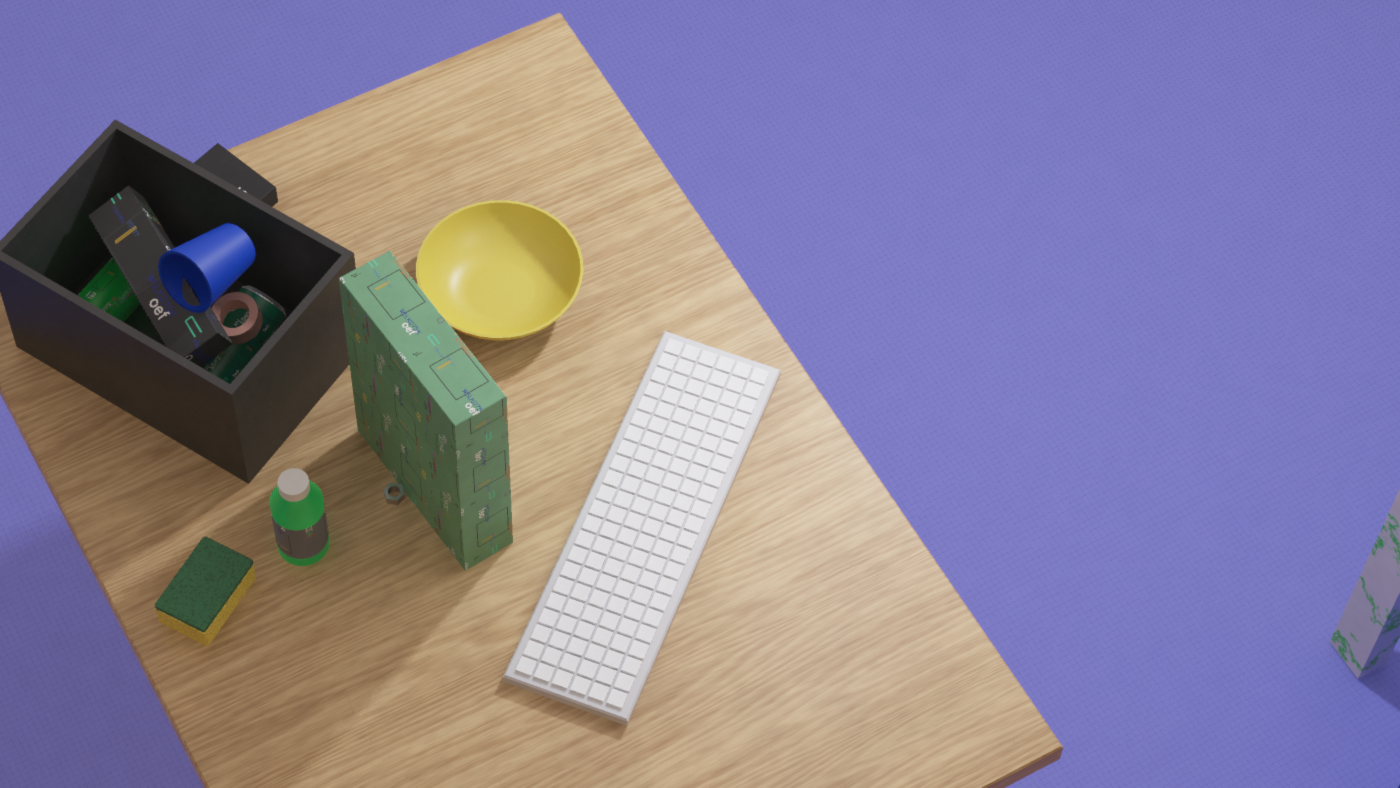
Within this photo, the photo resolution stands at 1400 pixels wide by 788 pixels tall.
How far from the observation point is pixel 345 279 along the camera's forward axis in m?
2.809

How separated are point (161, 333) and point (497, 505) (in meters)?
0.385

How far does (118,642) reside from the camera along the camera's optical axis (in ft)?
12.871

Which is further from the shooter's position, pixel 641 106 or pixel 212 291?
pixel 641 106

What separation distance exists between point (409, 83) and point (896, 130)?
1.288m

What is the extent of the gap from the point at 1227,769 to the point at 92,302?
5.435 ft

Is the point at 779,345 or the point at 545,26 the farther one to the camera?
the point at 545,26

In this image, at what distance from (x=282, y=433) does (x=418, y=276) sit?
221 mm

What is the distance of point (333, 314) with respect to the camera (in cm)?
298.5

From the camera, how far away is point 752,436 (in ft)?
9.986

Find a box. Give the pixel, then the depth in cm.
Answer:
[428,409], 277.4 cm

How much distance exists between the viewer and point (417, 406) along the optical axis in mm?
2801

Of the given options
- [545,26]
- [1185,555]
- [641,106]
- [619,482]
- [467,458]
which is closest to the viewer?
[467,458]

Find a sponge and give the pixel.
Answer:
(205, 591)

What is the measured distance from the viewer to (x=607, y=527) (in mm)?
2973

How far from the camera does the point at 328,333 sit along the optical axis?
2997mm

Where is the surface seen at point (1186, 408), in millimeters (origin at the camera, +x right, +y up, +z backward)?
(683, -20, -4172)

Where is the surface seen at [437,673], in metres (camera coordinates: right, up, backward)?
(-0.256, -0.273, -2.899)

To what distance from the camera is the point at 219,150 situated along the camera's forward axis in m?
3.192
